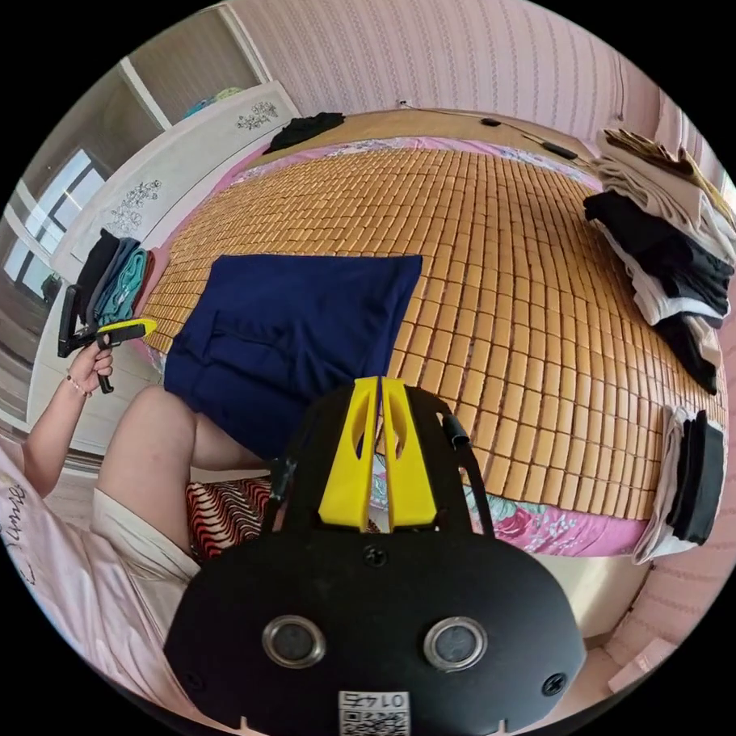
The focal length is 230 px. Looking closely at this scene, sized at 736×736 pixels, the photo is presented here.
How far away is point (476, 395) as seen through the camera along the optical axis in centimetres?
23.1

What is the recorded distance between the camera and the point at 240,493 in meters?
0.348

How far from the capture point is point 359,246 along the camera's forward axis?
361 millimetres

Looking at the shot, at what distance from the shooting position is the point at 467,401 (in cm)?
23.1

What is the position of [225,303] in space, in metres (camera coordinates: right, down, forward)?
(-0.279, -0.128, 0.388)

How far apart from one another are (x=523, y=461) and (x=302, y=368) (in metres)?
0.284

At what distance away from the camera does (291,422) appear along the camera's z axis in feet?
0.902

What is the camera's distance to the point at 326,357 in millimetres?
282

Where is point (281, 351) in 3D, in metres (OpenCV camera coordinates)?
(-0.122, -0.025, 0.308)

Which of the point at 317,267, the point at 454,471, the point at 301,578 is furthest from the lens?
the point at 317,267

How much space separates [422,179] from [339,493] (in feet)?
2.013

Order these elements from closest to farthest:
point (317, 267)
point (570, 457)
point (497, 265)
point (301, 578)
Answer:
point (301, 578)
point (570, 457)
point (497, 265)
point (317, 267)

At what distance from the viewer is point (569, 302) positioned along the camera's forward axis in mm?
239

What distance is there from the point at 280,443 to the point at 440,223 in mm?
431

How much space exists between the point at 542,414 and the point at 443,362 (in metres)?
0.131

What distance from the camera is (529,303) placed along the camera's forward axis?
0.843 ft

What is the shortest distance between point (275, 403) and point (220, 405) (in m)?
0.111

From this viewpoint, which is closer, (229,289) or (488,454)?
(488,454)

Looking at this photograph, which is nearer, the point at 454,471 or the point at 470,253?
the point at 454,471

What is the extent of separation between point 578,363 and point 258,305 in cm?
48.0

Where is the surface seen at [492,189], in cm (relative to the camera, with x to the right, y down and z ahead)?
(26.8, -39.9, 36.7)

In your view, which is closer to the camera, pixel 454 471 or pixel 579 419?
pixel 454 471

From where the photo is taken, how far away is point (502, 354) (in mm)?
239
